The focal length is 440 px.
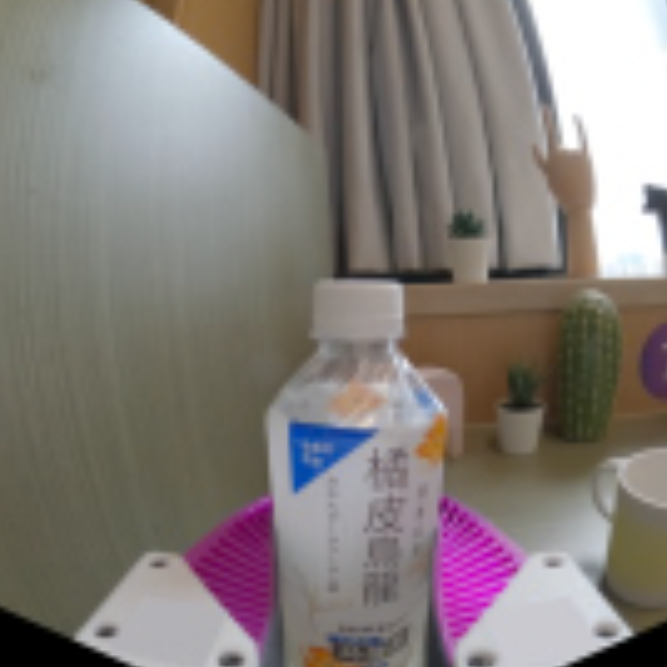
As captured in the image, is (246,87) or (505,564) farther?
(246,87)

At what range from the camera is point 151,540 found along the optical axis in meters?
0.21

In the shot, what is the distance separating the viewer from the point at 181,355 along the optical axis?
255mm

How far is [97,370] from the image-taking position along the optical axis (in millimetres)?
184

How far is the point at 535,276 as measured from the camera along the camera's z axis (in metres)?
0.85

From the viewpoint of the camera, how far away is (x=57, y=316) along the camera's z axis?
16.0 centimetres

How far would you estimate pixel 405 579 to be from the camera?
4.23 inches

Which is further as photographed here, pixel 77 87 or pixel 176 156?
pixel 176 156

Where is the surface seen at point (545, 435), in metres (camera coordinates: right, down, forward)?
(0.278, 0.137, 0.517)

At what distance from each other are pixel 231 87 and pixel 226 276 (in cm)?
15.8

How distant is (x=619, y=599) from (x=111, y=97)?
434 millimetres

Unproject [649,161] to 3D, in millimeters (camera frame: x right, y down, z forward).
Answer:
(935, -506, 960)

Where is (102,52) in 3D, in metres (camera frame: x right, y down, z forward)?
(-0.122, -0.143, 0.164)

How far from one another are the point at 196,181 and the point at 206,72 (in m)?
0.09

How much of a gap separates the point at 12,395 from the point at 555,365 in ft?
1.96

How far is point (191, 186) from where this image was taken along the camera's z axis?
0.865ft

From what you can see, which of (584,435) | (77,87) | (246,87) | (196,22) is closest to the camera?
(77,87)

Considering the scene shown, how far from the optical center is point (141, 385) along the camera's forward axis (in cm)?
21.7

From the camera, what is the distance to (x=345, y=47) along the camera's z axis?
0.81 m

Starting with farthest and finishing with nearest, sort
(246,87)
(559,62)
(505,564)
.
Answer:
(559,62) > (246,87) > (505,564)

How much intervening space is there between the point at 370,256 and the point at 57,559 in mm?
743

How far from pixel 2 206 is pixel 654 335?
69.7 cm

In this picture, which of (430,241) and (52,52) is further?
(430,241)
